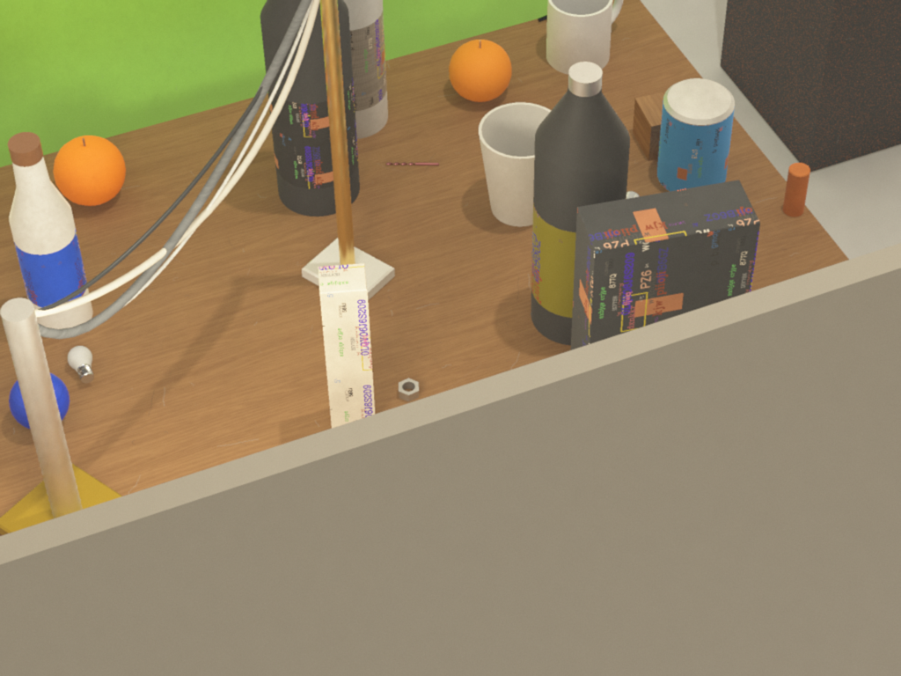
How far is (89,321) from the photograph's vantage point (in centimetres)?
169.3

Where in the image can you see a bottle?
[45, 236]

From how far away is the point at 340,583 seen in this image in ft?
4.18

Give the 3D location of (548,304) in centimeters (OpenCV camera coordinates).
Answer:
(9.6, -3.3, 192.9)

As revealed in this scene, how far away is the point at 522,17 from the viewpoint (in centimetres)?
242.9

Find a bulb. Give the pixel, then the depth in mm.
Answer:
(82,363), 1924 mm

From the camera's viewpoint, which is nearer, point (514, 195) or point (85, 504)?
point (85, 504)

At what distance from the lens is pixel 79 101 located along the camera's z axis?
88.48 inches

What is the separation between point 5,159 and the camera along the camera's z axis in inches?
89.05

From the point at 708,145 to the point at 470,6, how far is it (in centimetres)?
46.4

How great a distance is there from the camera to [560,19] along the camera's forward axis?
2198 mm

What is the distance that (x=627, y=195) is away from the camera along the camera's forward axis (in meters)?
2.08

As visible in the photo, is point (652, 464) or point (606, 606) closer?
point (652, 464)

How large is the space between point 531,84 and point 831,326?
39.04 inches

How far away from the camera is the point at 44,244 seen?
1.88m

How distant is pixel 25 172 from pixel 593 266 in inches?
21.16

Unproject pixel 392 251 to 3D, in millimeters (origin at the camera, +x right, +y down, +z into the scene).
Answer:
(-60, -90, 2053)

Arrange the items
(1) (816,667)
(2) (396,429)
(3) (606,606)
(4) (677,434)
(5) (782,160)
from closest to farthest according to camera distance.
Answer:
1. (2) (396,429)
2. (4) (677,434)
3. (3) (606,606)
4. (1) (816,667)
5. (5) (782,160)

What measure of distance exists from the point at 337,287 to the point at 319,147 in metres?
0.31
